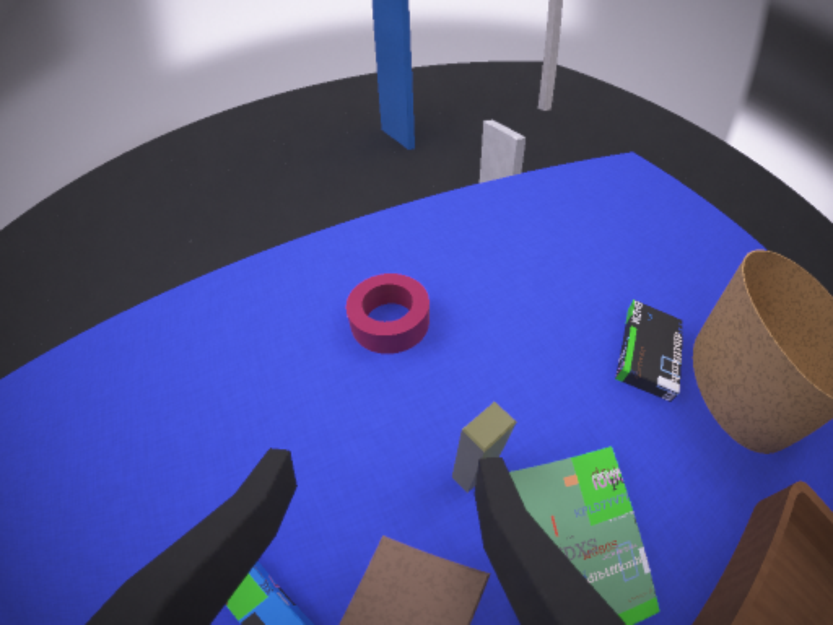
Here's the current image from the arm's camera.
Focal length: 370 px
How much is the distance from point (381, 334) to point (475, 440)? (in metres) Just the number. 0.105
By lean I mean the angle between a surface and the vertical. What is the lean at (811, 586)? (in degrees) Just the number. 90
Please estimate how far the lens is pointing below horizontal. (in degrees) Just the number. 49
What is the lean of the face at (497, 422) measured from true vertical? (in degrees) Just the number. 89
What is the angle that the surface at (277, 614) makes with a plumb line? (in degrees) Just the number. 90
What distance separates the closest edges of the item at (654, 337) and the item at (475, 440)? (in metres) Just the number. 0.100
